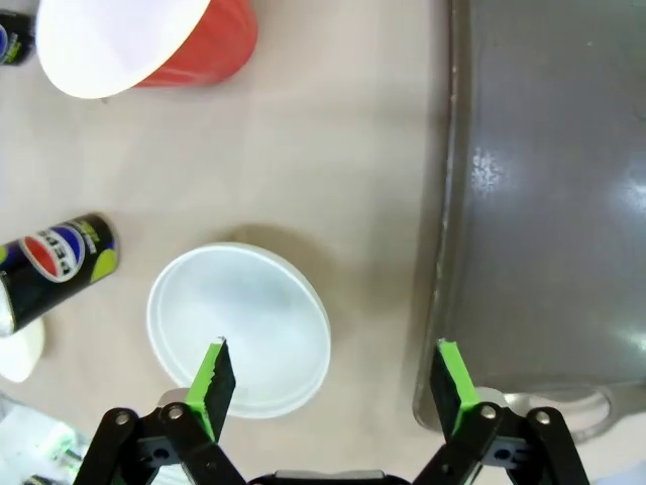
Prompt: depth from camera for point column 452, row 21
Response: It's roughly 17.8 centimetres from the lens.

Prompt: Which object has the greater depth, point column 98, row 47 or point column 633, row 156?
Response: Point column 633, row 156 is more distant.

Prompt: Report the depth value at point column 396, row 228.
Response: Approximately 22.4 centimetres.

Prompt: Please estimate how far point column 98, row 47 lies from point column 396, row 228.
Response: Around 18.8 centimetres, point to point.

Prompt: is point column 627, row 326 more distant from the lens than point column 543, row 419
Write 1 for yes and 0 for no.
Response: 1

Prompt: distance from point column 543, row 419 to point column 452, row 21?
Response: My estimate is 20.6 centimetres.

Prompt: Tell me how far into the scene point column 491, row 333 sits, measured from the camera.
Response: 23.3 centimetres or so.

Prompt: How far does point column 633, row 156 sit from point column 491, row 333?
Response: I get 16.5 centimetres.

